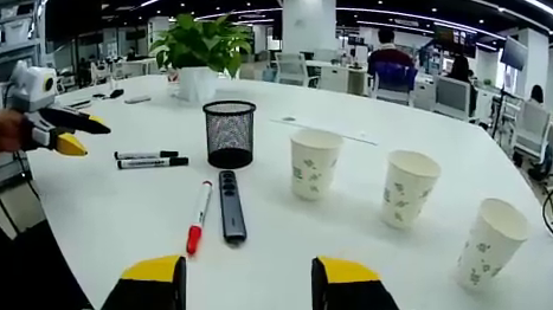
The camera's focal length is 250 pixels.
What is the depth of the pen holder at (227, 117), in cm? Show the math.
Real span ≈ 7.6 cm
Opposite edges: (206, 134), (252, 134)
Span in the image = 252 - 206 = 46 px
Depth = focal length · real span / span in the image = 250 · 7.6 / 46 = 41.3 cm
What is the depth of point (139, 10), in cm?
526.3
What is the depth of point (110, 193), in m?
0.341
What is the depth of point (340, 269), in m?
0.087
